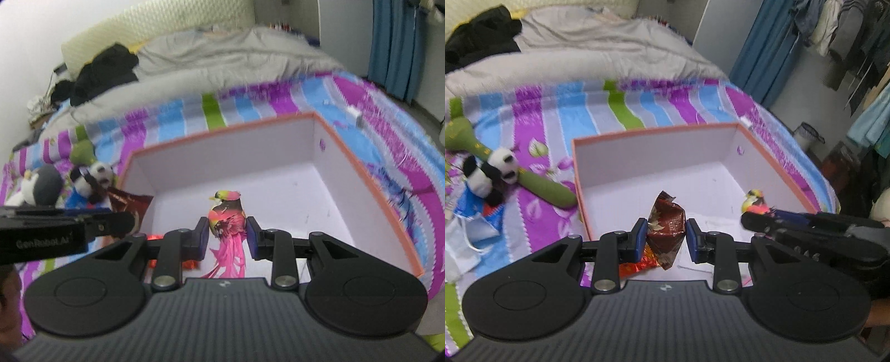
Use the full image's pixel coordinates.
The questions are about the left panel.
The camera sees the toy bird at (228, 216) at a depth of 150 millimetres.
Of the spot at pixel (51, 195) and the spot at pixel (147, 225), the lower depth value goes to the spot at pixel (147, 225).
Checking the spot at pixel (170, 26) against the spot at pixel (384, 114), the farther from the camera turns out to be the spot at pixel (170, 26).
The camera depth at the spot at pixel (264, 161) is 384 millimetres.
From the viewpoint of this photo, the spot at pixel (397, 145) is 362 millimetres away.
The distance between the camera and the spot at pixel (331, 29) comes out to 1268 millimetres.
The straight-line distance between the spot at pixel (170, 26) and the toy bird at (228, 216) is 1851 millimetres.
